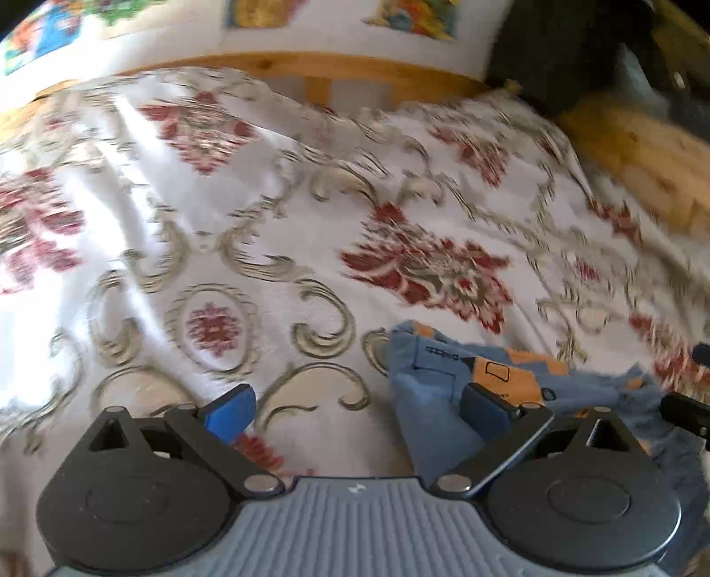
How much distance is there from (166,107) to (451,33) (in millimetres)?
686

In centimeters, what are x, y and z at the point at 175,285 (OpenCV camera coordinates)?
(-13.7, -1.7, 22.0)

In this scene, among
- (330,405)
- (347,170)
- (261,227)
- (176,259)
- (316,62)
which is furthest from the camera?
(316,62)

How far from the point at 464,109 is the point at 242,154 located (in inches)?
18.00

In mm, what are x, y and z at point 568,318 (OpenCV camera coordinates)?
(197, 10, 262)

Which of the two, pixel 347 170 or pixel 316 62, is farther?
pixel 316 62

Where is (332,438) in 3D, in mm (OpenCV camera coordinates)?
(-13, 68, 161)

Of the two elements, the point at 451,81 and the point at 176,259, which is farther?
the point at 451,81

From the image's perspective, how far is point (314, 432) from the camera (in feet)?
0.532

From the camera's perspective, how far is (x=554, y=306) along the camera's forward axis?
0.886 feet

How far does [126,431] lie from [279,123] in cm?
42.1

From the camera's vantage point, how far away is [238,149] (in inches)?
12.06

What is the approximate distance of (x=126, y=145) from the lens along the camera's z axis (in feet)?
0.810

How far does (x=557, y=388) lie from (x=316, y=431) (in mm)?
131

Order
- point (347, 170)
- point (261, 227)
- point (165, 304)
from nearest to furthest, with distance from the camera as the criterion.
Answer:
point (165, 304), point (261, 227), point (347, 170)

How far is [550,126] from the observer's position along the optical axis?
455mm

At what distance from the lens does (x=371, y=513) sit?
50 mm

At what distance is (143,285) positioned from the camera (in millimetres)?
209

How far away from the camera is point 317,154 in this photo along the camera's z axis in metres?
0.331

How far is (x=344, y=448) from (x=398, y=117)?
505 millimetres

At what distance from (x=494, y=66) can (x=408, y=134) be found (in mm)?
381

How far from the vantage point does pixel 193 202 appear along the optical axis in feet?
0.923

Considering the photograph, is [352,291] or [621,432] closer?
[621,432]
